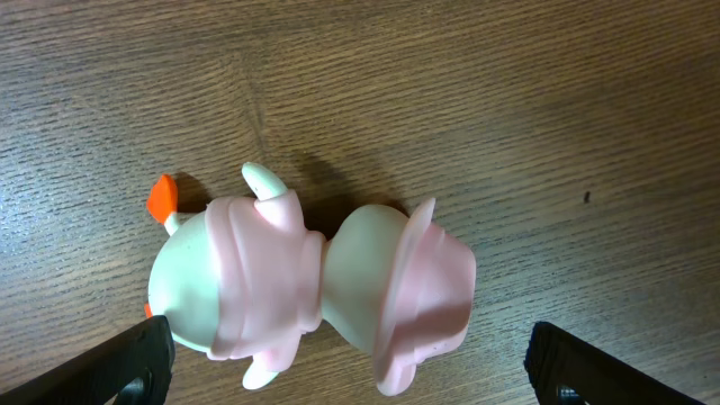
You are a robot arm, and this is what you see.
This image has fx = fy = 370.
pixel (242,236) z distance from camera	0.110 metres
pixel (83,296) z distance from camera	0.142 metres
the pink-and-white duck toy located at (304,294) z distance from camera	0.116 metres
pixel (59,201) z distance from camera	0.137 metres
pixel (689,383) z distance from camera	0.186 metres
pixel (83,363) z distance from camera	0.065 metres
